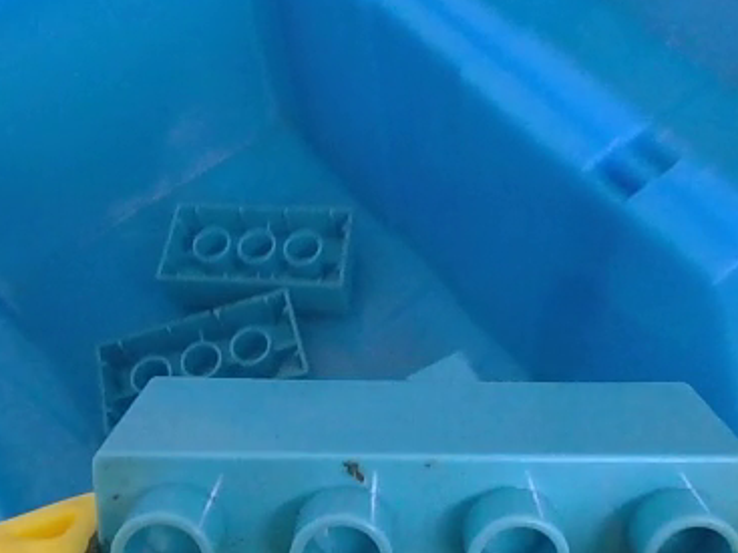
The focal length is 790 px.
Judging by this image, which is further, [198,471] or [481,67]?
[481,67]

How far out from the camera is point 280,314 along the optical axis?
26.4cm

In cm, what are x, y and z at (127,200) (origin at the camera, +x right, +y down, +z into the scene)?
(-9.2, -2.9, 30.5)

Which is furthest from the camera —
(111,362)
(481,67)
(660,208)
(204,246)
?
(204,246)

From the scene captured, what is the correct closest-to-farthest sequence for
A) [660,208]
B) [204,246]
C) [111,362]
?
[660,208], [111,362], [204,246]

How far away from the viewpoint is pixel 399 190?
0.265 metres

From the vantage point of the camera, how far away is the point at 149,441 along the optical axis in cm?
7.8

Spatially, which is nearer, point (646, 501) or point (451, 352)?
point (646, 501)

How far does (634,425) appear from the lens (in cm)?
7.9

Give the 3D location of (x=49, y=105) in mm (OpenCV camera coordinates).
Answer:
(-104, -56, 259)

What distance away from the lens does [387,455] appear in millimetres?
74

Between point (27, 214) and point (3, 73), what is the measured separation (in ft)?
0.188

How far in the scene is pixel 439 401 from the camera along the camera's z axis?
0.084m

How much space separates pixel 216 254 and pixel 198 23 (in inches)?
3.16

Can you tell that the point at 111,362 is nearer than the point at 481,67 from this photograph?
No

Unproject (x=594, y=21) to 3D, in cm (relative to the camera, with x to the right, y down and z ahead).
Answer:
(10.0, -11.4, 34.2)

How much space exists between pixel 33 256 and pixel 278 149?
100 mm

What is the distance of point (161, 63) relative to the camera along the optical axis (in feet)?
0.897

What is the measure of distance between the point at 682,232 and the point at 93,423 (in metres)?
0.198

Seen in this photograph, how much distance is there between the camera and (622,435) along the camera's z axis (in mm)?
77

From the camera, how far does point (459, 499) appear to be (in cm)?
7.4

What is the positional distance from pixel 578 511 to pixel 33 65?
0.229m

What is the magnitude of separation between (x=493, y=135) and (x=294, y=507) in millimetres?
135
